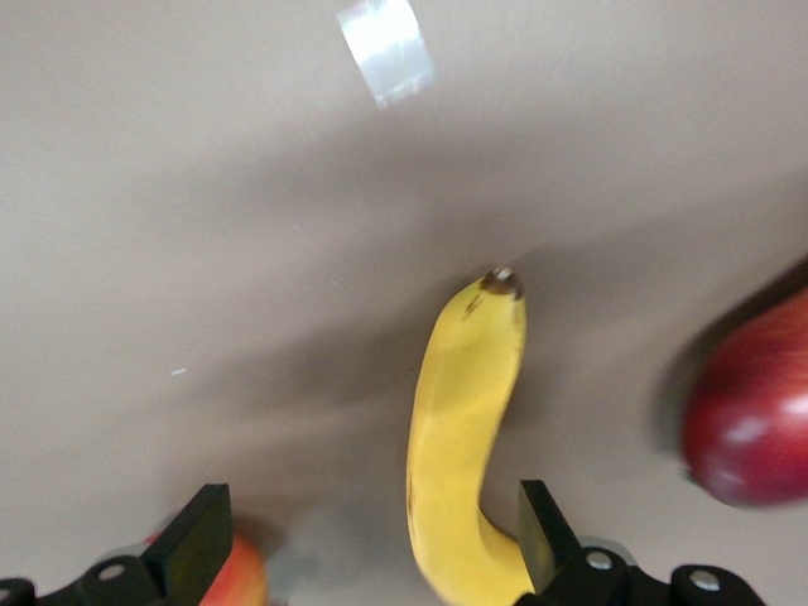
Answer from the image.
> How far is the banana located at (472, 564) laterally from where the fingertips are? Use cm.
Laterally, the banana located at (472, 564) lies away from the gripper tips by 4.0 centimetres right.
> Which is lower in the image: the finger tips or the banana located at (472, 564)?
In the image, the banana located at (472, 564) appears lower than the finger tips.
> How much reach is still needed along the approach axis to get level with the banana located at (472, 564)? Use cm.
Counting only the direction the gripper points, the banana located at (472, 564) is ahead of the jaw tips by 5.5 centimetres.
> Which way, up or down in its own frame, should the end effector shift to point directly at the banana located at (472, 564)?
In the end effector's frame, the vertical direction toward the banana located at (472, 564) is down.
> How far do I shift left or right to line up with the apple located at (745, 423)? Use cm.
The arm's lateral step to align the jaws with the apple located at (745, 423) is 13.2 centimetres right.
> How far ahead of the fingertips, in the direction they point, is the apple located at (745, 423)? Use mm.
Moving straight along its axis, the tool tip reaches the level of the apple located at (745, 423) after 13 millimetres.
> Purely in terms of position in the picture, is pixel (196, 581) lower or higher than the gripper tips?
In the picture, pixel (196, 581) appears lower than the gripper tips.
